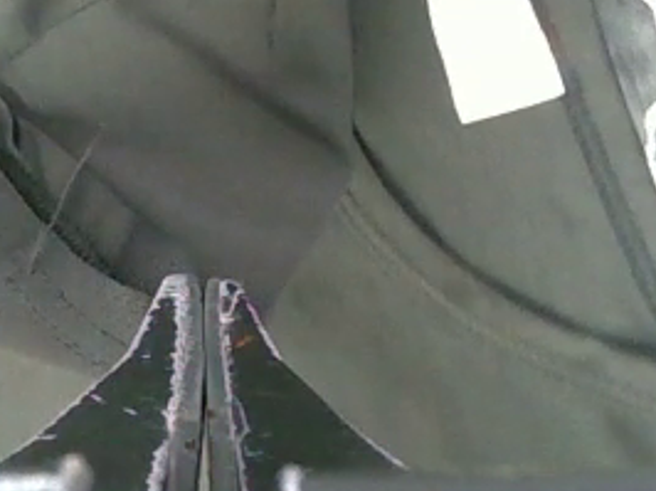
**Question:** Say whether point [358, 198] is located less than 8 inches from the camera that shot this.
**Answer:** Nope

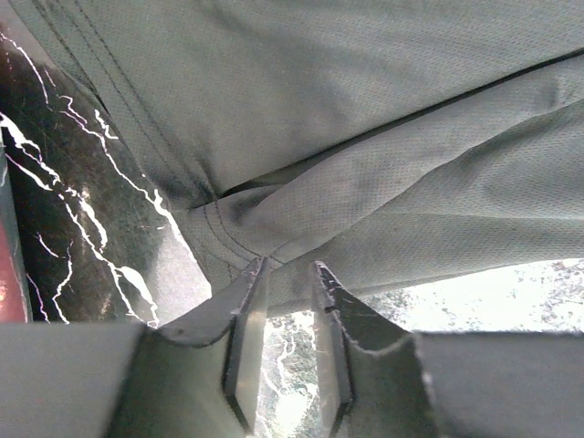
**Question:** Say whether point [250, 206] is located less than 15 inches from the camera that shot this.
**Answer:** Yep

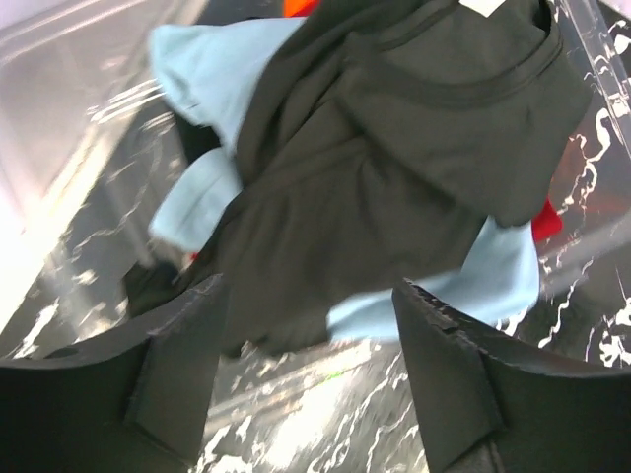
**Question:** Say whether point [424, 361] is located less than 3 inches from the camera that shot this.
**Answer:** Nope

